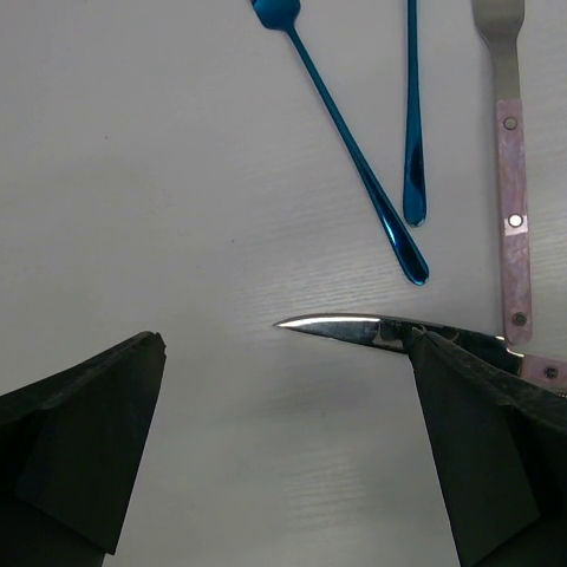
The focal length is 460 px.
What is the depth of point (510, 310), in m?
0.216
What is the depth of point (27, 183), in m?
0.274
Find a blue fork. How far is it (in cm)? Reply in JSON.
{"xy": [282, 23], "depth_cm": 24.7}
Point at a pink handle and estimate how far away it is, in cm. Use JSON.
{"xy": [510, 147], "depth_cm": 21.9}
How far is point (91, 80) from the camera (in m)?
0.270
